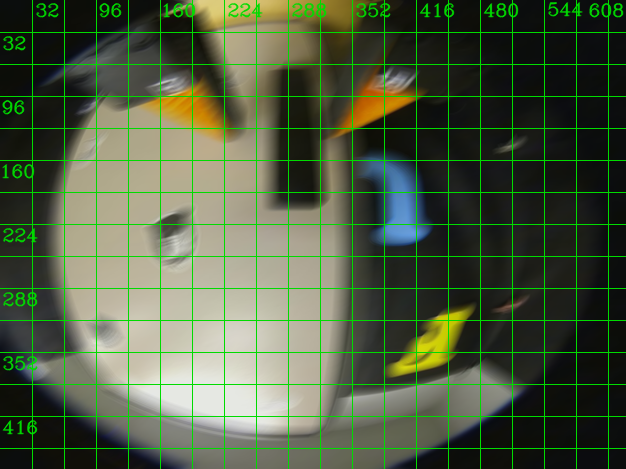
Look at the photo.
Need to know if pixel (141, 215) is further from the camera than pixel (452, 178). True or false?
false
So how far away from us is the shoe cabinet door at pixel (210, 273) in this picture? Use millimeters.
139
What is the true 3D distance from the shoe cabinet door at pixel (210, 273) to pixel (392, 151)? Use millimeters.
604
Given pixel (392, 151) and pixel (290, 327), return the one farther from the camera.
pixel (392, 151)
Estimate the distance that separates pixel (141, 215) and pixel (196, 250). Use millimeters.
64
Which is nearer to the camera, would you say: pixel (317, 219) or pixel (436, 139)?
pixel (317, 219)
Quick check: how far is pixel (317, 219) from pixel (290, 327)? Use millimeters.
90
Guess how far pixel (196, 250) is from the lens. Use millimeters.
139
